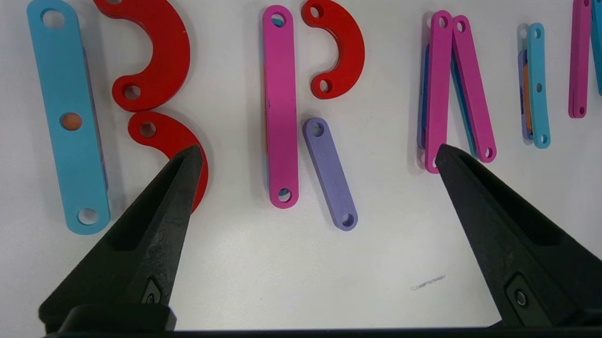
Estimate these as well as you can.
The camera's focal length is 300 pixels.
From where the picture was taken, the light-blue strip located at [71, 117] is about 0.157 meters away.
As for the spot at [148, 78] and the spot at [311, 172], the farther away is the spot at [311, 172].
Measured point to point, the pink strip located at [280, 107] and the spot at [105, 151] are 0.106 meters apart.
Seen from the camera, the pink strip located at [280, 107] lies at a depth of 0.197 meters.
